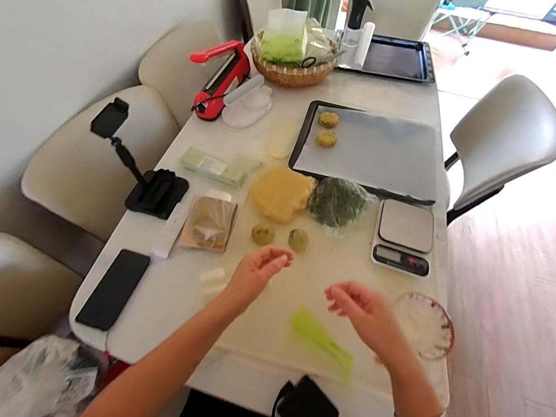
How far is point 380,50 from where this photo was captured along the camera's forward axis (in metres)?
1.046

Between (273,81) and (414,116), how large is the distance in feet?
1.635

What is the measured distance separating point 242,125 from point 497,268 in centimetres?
151.0

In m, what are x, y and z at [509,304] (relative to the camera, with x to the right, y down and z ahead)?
(1.154, 0.479, 1.300)

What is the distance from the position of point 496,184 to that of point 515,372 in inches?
37.15

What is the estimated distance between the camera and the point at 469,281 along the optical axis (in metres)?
1.342

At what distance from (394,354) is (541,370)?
142.0 centimetres

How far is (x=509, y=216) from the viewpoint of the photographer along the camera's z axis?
1623 mm

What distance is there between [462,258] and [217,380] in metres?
1.413

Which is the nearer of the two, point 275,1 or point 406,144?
point 406,144

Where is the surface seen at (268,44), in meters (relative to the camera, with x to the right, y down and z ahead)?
(-0.030, -0.510, 0.812)

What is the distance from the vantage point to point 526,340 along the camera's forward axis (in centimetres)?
120.4

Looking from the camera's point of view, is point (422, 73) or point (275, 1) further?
point (275, 1)

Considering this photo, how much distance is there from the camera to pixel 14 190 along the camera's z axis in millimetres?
582

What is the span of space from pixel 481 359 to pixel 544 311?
44.4cm

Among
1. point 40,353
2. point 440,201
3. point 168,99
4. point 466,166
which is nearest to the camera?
point 40,353

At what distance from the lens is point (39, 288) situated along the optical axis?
581 millimetres

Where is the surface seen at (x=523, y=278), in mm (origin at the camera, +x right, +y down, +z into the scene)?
(1278, 367, 1355)

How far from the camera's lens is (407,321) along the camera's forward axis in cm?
49.8

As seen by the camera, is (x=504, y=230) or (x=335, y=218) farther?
(x=504, y=230)

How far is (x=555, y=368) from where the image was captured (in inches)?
46.48

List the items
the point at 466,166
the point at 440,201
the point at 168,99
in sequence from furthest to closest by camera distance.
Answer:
the point at 466,166, the point at 168,99, the point at 440,201

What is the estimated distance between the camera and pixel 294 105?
852mm
